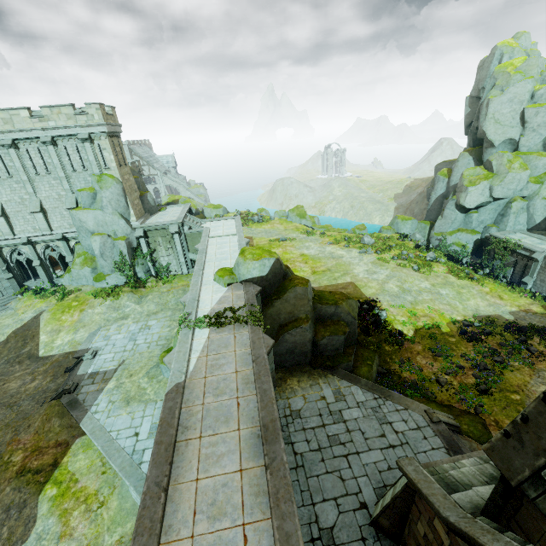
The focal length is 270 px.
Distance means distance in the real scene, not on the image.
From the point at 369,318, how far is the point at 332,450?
1058 centimetres

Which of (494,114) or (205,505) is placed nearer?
(205,505)

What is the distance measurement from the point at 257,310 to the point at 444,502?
34.4ft

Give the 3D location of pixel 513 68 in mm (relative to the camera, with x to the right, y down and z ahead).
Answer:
(25319, -21541, 28781)

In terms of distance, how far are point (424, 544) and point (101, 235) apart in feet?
97.1

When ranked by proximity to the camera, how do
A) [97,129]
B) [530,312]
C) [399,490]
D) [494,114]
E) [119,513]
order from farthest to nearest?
[494,114] → [97,129] → [530,312] → [119,513] → [399,490]

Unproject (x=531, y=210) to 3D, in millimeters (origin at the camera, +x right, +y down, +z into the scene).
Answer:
(26290, -6367, 27719)

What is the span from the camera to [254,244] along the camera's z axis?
37969 mm

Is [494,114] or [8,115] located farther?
[494,114]

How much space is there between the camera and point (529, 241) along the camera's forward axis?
26.3 meters

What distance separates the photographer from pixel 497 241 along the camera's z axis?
2792cm

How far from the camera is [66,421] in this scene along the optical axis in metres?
16.2

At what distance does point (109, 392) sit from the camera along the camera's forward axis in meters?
17.2

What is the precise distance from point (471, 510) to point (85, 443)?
17.9 meters

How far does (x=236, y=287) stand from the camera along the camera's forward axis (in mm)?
18203

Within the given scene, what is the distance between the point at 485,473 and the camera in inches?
322

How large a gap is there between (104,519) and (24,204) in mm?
27676

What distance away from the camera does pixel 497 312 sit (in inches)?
906

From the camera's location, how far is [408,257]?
30531mm

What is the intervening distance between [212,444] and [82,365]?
15.7m

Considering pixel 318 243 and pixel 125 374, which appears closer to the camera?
pixel 125 374

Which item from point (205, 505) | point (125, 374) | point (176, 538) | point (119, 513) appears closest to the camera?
point (176, 538)

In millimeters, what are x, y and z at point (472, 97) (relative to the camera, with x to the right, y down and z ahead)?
(26497, -23319, 36312)
